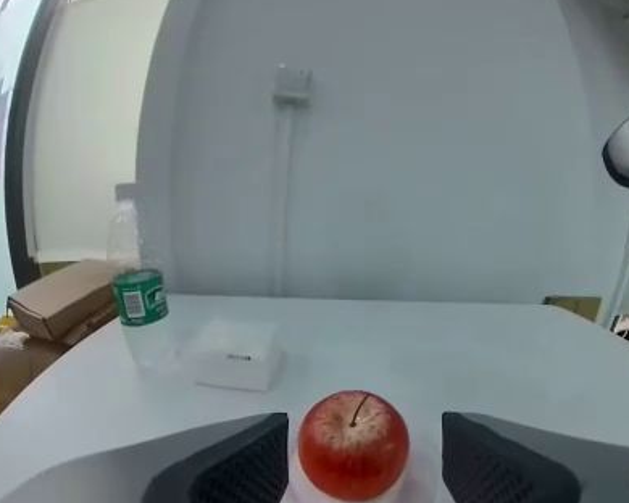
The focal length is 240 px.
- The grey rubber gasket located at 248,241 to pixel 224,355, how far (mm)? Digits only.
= Not visible.
- Give the depth of pixel 521,316 relative to the camera. Answer in mm. Digits only.
= 459
- Need to know if pixel 363,374 is further from the camera than the apple. Return a boolean.
= True
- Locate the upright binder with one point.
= No upright binder in this image.
